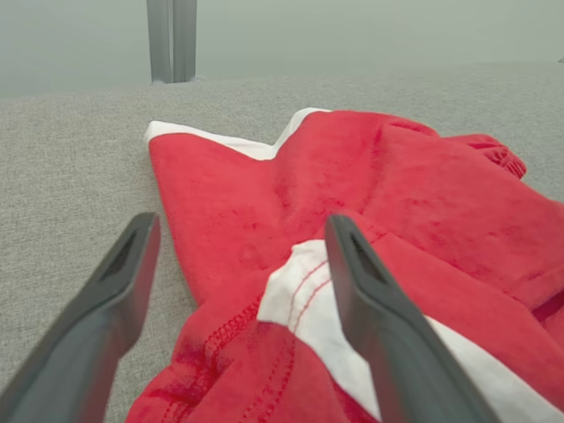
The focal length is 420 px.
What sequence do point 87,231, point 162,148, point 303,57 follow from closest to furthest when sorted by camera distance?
point 87,231
point 162,148
point 303,57

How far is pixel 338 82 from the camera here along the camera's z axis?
0.437m

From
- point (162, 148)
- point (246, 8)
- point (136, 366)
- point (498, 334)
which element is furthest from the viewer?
point (246, 8)

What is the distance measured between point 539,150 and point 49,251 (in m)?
0.373

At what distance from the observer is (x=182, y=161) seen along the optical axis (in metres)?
0.229

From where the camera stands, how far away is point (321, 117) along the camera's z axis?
26.9cm

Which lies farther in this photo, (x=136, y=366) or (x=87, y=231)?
(x=87, y=231)

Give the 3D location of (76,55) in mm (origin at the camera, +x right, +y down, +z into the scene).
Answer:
(-308, -236, 591)

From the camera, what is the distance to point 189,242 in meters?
0.185

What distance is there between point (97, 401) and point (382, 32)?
2.832 feet

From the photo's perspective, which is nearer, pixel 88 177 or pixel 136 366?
pixel 136 366

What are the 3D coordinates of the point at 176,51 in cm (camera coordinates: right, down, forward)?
(-17.2, -26.2, 66.4)

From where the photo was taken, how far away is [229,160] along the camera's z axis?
0.240m

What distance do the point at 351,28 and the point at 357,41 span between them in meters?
0.031

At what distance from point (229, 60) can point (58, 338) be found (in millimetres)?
706

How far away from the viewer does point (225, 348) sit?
0.467 ft

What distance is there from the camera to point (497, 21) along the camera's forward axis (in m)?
0.928

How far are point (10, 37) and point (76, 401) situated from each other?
650 millimetres

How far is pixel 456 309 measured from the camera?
5.55 inches

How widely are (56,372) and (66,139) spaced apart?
263 mm

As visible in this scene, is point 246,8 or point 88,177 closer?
point 88,177

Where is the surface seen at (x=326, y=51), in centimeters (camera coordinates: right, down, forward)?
(8.1, -29.6, 78.5)

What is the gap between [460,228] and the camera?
6.89 inches
